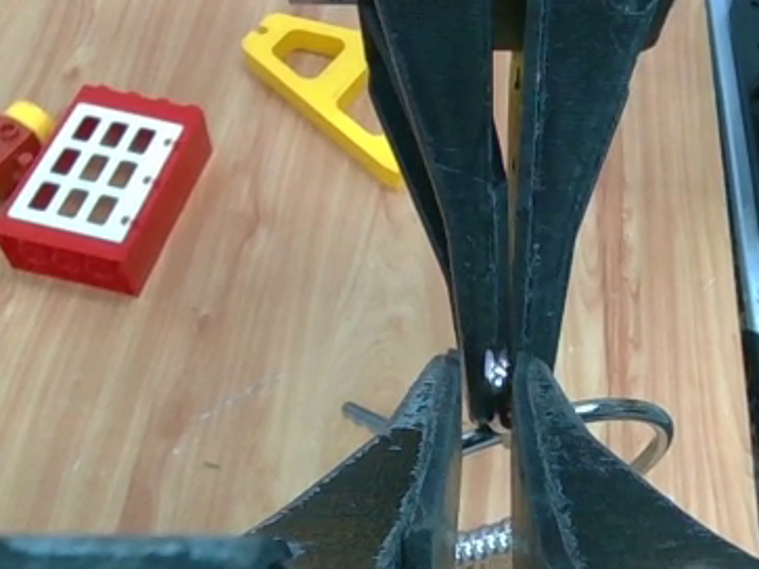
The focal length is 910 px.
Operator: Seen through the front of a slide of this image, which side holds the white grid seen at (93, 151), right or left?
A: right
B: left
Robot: B
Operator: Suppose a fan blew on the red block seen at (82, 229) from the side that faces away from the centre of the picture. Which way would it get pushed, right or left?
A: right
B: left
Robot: A
